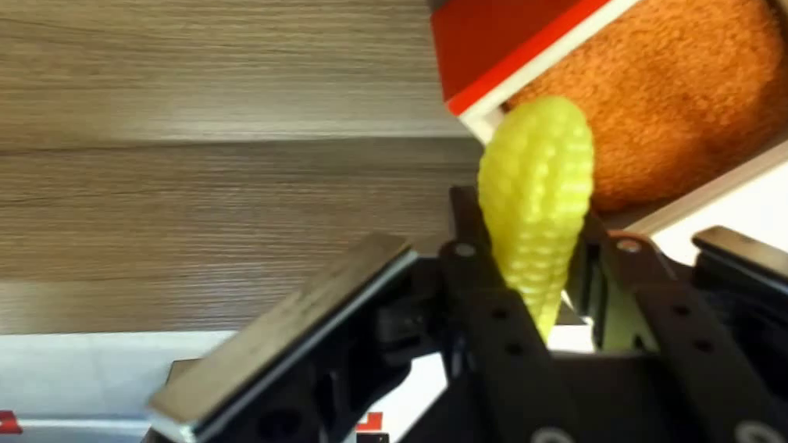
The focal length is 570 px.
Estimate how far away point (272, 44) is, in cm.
27.2
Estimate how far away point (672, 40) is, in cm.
21.2
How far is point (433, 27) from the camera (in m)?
0.258
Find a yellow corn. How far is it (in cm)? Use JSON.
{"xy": [536, 166], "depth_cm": 13.3}
